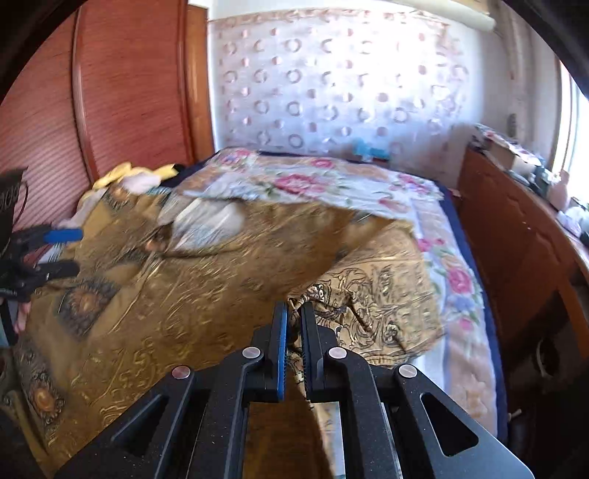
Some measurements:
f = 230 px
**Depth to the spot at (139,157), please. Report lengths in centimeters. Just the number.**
87.0

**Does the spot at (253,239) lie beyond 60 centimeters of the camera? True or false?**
False

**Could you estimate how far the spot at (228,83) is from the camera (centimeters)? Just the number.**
165.6

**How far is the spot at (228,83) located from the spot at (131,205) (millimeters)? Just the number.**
2009

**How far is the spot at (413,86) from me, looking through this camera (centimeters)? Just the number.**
124.3

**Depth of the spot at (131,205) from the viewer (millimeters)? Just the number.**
346

